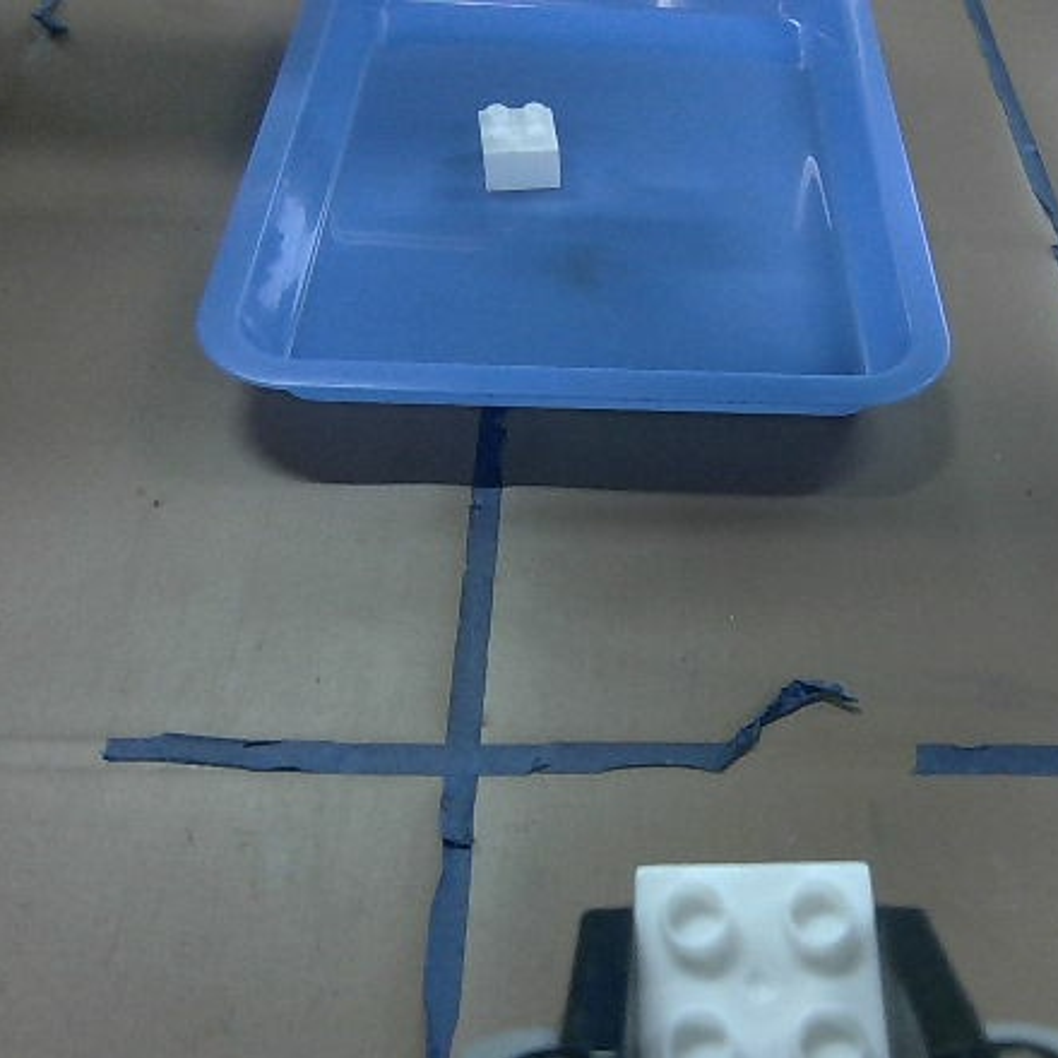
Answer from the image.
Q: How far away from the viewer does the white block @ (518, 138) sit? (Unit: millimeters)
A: 479 mm.
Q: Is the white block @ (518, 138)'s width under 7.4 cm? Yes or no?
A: Yes.
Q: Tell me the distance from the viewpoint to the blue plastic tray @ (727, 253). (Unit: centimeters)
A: 47.2 cm.
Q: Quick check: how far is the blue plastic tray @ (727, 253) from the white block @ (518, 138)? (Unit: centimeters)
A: 10.3 cm.
